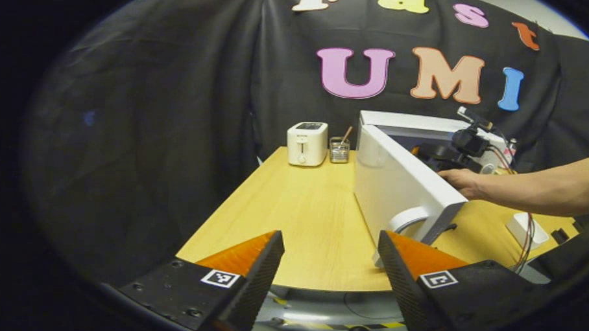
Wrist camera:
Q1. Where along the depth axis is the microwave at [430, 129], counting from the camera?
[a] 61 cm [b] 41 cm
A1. [b]

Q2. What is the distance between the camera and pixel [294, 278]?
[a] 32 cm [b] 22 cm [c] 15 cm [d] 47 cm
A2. [a]

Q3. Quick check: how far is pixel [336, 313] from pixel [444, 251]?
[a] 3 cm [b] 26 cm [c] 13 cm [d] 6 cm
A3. [b]

